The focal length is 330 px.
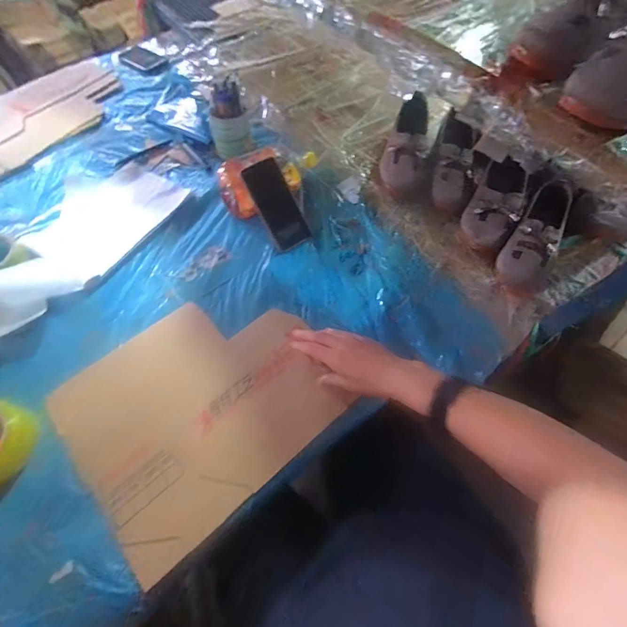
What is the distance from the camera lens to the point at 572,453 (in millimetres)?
304

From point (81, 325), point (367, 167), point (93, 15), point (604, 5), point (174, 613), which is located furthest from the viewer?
point (93, 15)

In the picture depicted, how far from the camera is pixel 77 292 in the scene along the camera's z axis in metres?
0.578

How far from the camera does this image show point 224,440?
497mm

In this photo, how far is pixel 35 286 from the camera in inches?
22.31

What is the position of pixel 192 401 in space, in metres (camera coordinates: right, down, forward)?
(-0.186, 0.134, 0.508)

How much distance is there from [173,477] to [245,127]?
695 mm

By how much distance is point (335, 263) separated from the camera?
2.018 ft

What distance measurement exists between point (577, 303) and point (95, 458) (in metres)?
0.704

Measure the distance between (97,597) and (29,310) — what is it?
43.4cm

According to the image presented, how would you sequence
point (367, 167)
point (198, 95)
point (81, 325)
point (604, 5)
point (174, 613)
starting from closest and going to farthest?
point (604, 5)
point (174, 613)
point (81, 325)
point (367, 167)
point (198, 95)

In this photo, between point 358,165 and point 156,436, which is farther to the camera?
point 358,165

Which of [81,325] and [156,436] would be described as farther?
[81,325]

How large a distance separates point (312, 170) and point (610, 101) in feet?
1.644

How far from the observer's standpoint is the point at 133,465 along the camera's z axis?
46.9 centimetres

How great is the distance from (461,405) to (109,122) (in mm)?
994

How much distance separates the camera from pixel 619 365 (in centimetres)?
62.6

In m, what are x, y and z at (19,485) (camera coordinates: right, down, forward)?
(-0.405, 0.237, 0.458)

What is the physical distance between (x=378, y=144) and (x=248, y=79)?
1.315ft

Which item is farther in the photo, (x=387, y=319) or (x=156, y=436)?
(x=387, y=319)

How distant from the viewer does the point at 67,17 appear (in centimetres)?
172.3

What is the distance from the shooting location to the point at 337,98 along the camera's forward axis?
2.724 feet

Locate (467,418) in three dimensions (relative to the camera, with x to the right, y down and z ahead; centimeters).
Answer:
(16.9, 11.4, 36.3)
